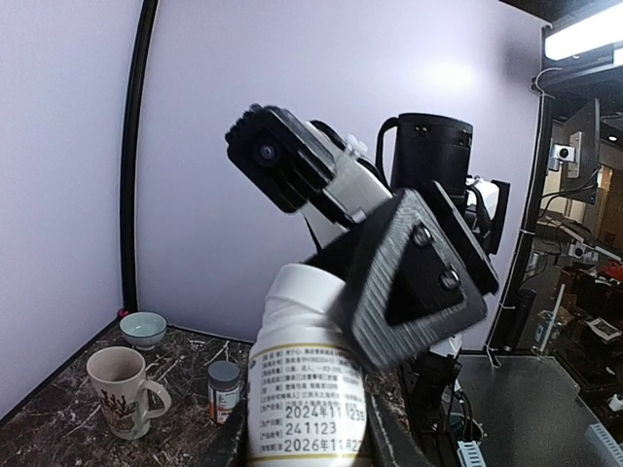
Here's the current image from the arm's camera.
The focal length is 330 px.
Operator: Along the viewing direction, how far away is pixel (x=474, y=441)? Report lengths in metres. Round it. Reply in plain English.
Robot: Roughly 0.49 metres from the viewpoint.
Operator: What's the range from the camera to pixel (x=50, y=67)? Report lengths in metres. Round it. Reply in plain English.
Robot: It's about 0.44 metres away.
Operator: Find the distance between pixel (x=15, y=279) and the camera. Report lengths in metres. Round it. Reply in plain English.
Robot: 0.44 metres.
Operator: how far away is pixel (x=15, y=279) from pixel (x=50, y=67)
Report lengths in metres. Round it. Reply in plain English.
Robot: That's roughly 0.39 metres.
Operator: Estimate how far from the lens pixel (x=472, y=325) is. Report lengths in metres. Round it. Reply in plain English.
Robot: Looks like 0.12 metres.
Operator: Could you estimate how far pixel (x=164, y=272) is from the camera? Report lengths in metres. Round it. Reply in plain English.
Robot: The depth is 0.84 metres.
